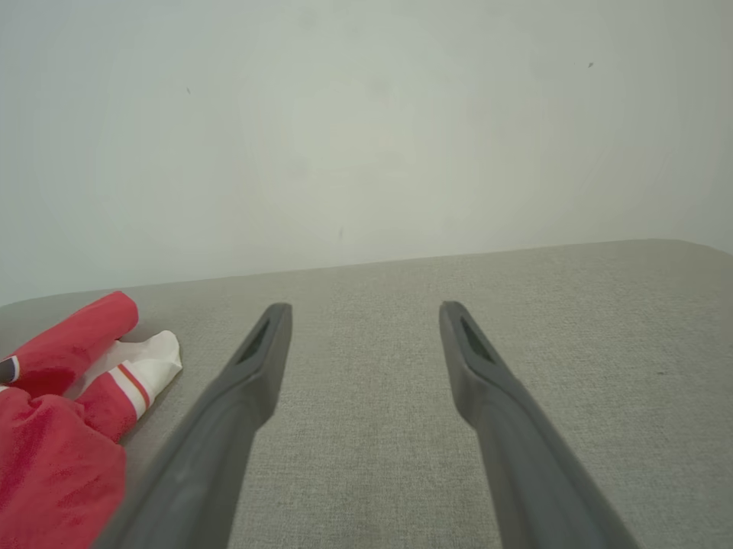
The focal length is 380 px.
Pixel (77, 414) vs pixel (715, 171): is the first one nearer the camera?
Yes
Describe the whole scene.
Two grey gripper fingers extend from the bottom of the view over a mostly empty grey textured surface. Crumpled red cloth with white parts lies at the left, and a plain pale wall fills the background.
Tell me the distance from the viewpoint to pixel (432, 168). (Unit: centimetres)
56.6 cm
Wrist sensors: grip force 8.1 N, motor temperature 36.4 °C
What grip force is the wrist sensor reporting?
8.1 N
Would you say pixel (319, 335) or the point near (43, 457) is farther from the camera?
Pixel (319, 335)
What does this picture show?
A robot gripper's two grey fingers reach over a grey fabric-like surface, with crumpled red and white cloth at the left edge.
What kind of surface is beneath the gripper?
A grey, fabric-like surface
the depth at pixel (588, 175) in centimetres?
54.5 cm
